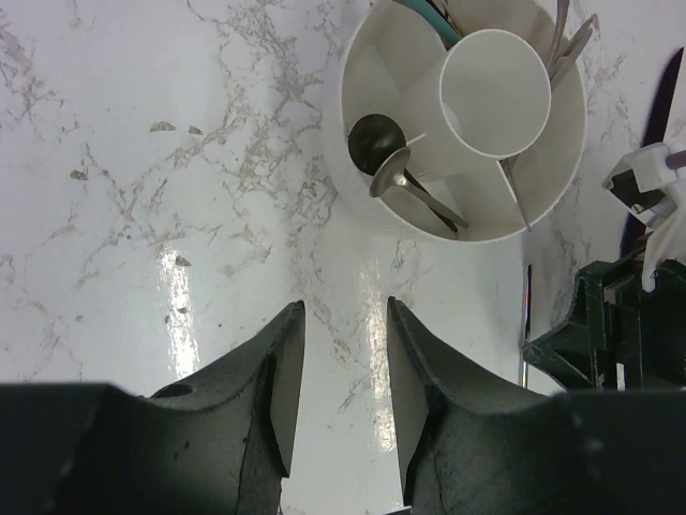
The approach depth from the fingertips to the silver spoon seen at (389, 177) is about 83 millimeters.
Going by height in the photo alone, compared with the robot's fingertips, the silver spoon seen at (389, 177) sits higher.
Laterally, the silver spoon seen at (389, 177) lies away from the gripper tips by 22 millimeters to the right.
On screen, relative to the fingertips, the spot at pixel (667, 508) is lower.
